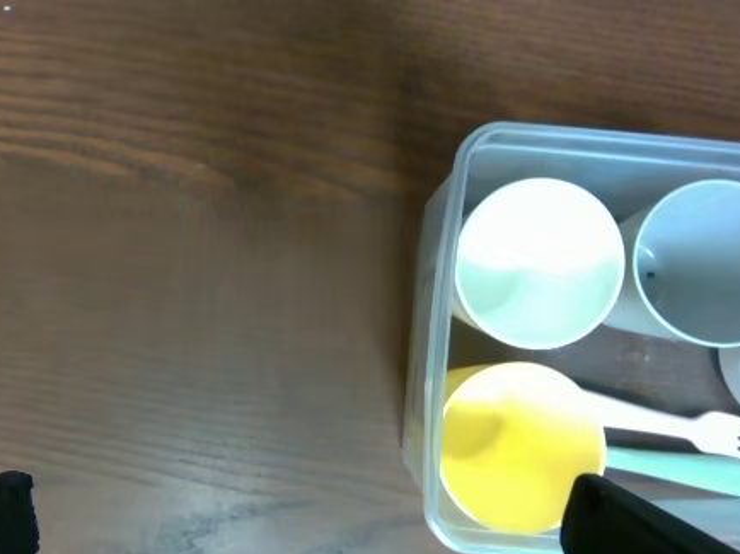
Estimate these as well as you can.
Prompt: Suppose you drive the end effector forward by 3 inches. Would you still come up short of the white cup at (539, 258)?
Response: yep

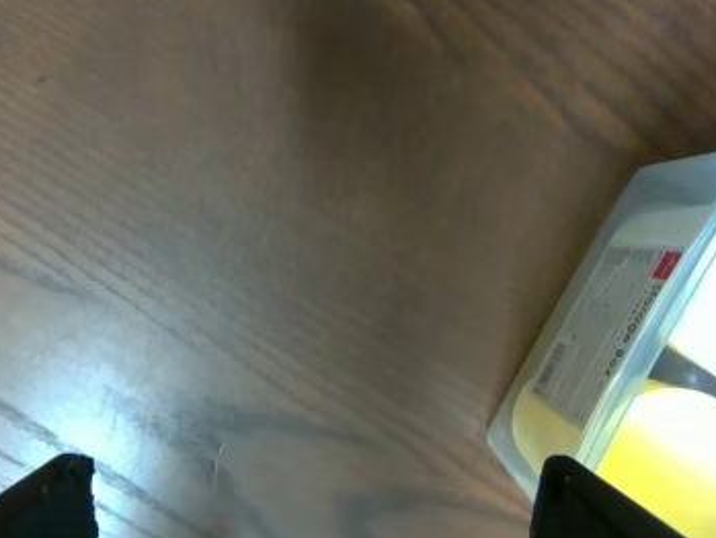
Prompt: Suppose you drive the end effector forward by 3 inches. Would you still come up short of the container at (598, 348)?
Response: yep

